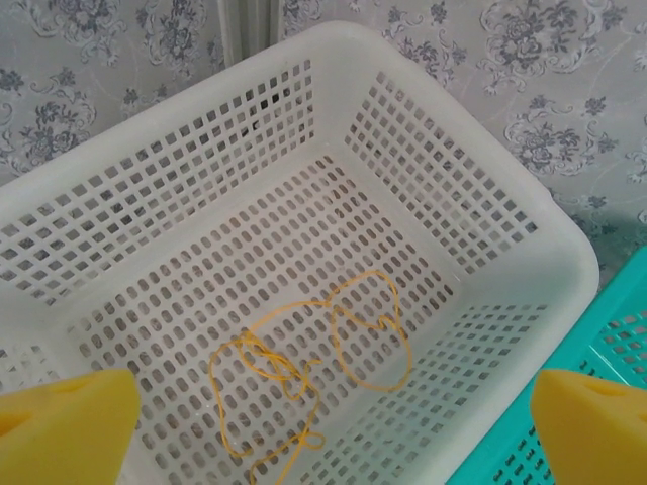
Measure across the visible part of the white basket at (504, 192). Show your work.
Real span ~ 27.1 cm
Edge pixels: (95, 136), (475, 446)
Span in pixels = sqrt((475 - 95)**2 + (446 - 136)**2) = 490 px
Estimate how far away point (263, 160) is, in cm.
34.1
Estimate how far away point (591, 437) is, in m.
0.07
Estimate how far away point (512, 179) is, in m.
0.27
